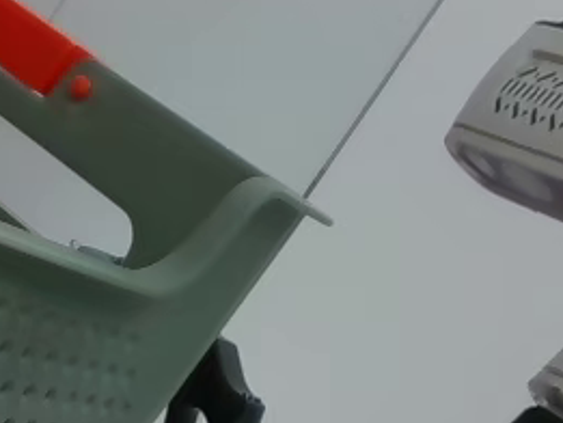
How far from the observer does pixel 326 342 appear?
979mm

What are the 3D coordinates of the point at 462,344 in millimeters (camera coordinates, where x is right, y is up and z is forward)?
(126, -94, 943)

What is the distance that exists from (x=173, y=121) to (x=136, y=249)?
0.045 meters

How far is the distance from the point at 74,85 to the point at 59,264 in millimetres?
192

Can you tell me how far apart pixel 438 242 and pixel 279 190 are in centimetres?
63.2

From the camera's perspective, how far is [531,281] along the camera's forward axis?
3.053 feet

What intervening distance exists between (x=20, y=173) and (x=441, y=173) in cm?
37.0

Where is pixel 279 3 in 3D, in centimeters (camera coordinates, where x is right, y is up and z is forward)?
(-0.2, 12.4, 80.1)

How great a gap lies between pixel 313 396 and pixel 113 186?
1.844ft

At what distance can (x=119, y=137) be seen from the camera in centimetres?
44.5

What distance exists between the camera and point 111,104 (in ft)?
1.479

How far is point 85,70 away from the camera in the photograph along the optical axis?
46.1 centimetres

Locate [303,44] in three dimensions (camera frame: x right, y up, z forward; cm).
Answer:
(1.3, 10.5, 84.9)

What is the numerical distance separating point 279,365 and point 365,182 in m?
0.150

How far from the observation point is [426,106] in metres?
0.971

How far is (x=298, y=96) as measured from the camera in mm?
880

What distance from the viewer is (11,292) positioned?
11.06 inches

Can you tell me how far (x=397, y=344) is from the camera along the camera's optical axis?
95.9 cm
